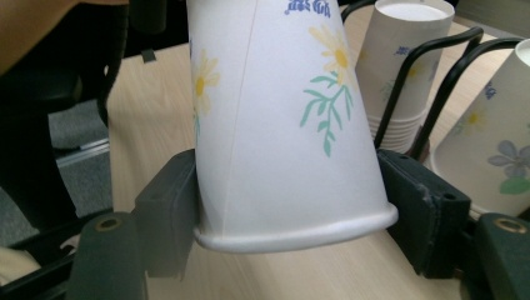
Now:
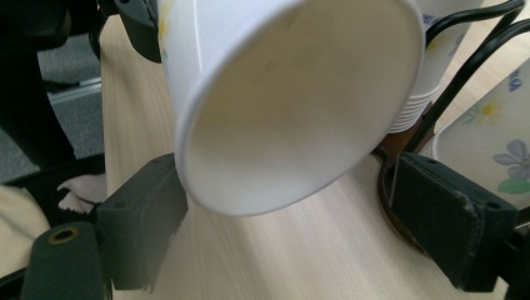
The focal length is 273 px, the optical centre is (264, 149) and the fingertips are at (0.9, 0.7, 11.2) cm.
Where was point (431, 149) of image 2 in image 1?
[430, 165]
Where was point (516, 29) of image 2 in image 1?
[481, 48]
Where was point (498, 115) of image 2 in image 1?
[482, 121]
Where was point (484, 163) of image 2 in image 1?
[481, 167]
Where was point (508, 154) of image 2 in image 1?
[500, 155]
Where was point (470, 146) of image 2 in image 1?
[465, 154]
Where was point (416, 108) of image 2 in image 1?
[409, 131]
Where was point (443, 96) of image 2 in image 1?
[429, 116]
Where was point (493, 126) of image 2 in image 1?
[480, 132]
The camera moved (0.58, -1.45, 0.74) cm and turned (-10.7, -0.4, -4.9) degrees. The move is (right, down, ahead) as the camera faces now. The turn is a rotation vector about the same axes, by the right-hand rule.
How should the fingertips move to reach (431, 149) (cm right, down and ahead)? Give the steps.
In image 1: (430, 165)
Lens distortion: small
Corrected for the turn = (430, 165) rotated by (10.7, 0.4, 4.9) degrees = (433, 128)
Disparity in y = 128 - 149 = -21 px
Pixels from centre = 128 - 149 = -21 px
Depth = (focal length * move down - pixels from centre * move ahead) / disparity = (273 * (-1.45) - (-21) * 0.74) / (-21) = (-395.85 - (-15.54)) / (-21) = -380.31 / (-21) = 18.1 cm
Right of the camera = (x - centre x) * depth / focal length = (431 - 264) * 18.1 / 273 = 11.1 cm
Down from the camera = (y - centre y) * depth / focal length = (149 - 149) * 18.1 / 273 = 0.0 cm
From the fingertips = (right, down, depth) - fingertips = (11.1, 0.0, 18.1) - (0.9, 0.7, 11.2) = (10.2, -0.7, 6.9) cm
If I closed now, would that point be between the fingertips? no
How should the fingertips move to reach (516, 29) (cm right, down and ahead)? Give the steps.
In image 1: (481, 48)
Lens distortion: small
Corrected for the turn = (481, 48) rotated by (10.7, 0.4, 4.9) degrees = (514, 6)
Disparity in y = 6 - 29 = -23 px
Pixels from centre = 6 - 149 = -143 px
Depth = (focal length * move down - pixels from centre * move ahead) / disparity = (273 * (-1.45) - (-143) * 0.74) / (-23) = (-395.85 - (-105.82)) / (-23) = -290.03 / (-23) = 12.6 cm
Right of the camera = (x - centre x) * depth / focal length = (516 - 264) * 12.6 / 273 = 11.6 cm
Down from the camera = (y - centre y) * depth / focal length = (29 - 149) * 12.6 / 273 = -5.5 cm
From the fingertips = (right, down, depth) - fingertips = (11.6, -5.5, 12.6) - (0.9, 0.7, 11.2) = (10.7, -6.2, 1.4) cm
If I closed now, would that point be between the fingertips? no
